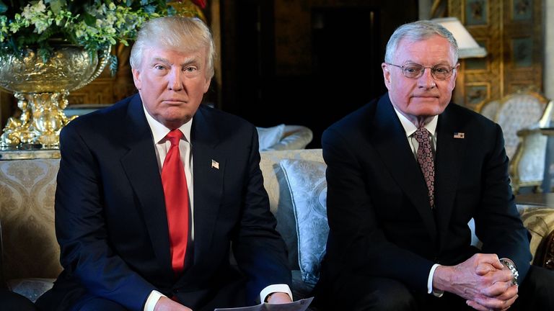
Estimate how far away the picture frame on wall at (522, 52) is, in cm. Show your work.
Opposite edges: (522, 38), (522, 67)
True size ≈ 32.1 cm
Size in the image = 67 - 38 = 29 px
Focal length ≈ 820 px
Depth = focal length × true size / size in the image = 820 × 32.1 / 29 = 907.7 cm
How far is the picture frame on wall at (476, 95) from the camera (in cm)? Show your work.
Opposite edges: (473, 82), (473, 108)
True size ≈ 29.6 cm
Size in the image = 108 - 82 = 26 px
Depth = focal length × true size / size in the image = 820 × 29.6 / 26 = 933.5 cm
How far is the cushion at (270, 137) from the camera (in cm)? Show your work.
Opposite edges: (256, 128), (284, 128)
True size ≈ 13.2 cm
Size in the image = 284 - 256 = 28 px
Depth = focal length × true size / size in the image = 820 × 13.2 / 28 = 386.6 cm
